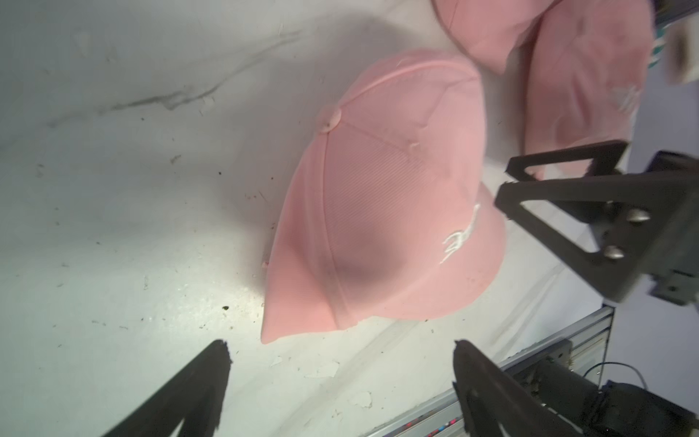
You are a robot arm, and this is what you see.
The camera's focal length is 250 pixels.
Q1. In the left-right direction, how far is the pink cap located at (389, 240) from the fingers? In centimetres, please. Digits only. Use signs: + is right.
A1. 2

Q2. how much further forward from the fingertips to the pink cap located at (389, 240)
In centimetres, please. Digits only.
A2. 4

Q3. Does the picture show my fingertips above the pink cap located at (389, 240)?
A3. no

